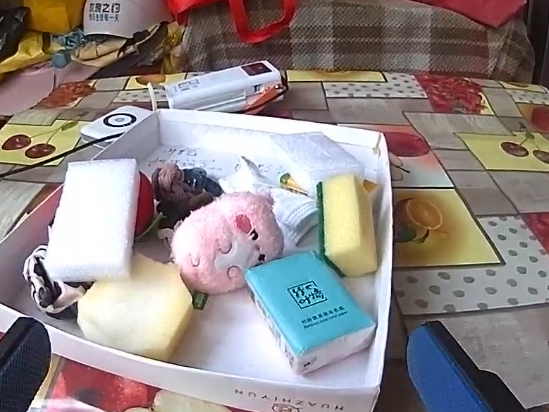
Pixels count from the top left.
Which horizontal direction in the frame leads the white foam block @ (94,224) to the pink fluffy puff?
right
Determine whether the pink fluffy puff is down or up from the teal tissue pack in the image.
up
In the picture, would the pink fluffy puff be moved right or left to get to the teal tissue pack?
right
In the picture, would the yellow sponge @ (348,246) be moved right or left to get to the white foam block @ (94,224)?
left
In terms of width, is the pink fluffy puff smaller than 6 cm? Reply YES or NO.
YES
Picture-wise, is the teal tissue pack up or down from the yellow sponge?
down
